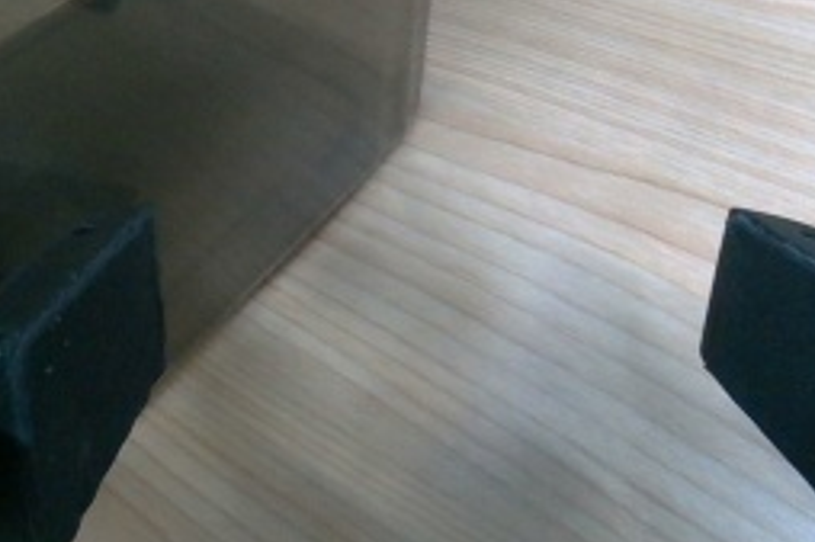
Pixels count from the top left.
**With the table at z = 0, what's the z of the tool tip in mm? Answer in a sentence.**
The fingertips are 33 millimeters off the table.

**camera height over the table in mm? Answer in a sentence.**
The lens's height over the table is 127 millimeters.

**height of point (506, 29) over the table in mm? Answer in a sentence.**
Relative to the table, the height of point (506, 29) is 0 millimeters.

